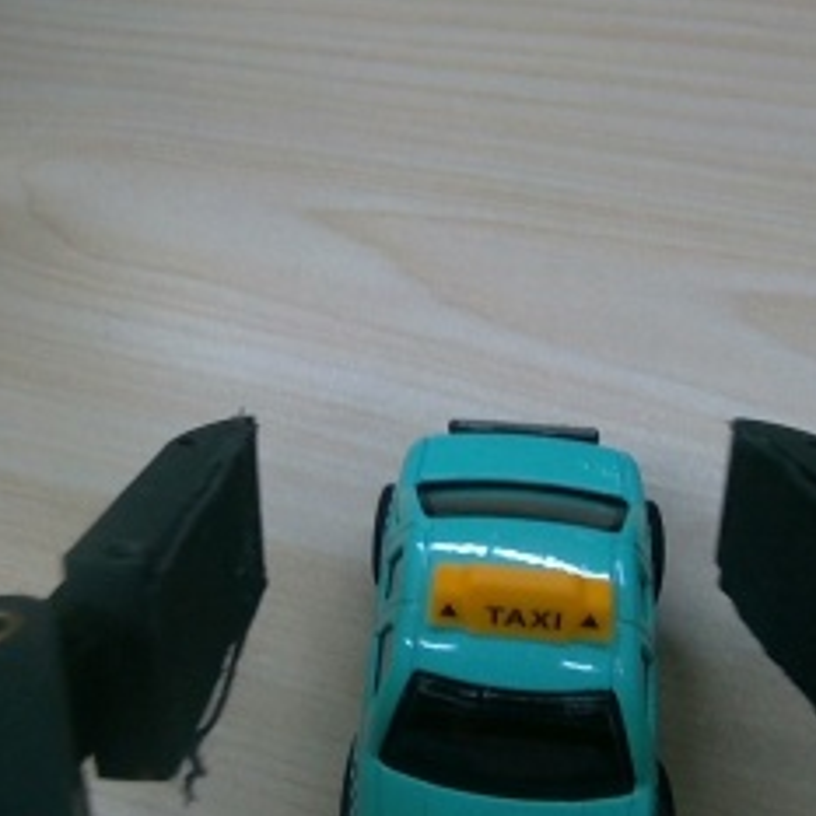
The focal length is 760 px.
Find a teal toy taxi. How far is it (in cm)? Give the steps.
Position in the image: (506, 737)
Opposite edges: (376, 628), (653, 628)
Size in pixels = 653 - 376 = 277 px
Actual size ≈ 3.3 cm
Distance = focal length × actual size / size in pixels = 760 × 3.3 / 277 = 9.1 cm
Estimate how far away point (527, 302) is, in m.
0.150
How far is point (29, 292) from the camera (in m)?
0.158
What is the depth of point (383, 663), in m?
0.089
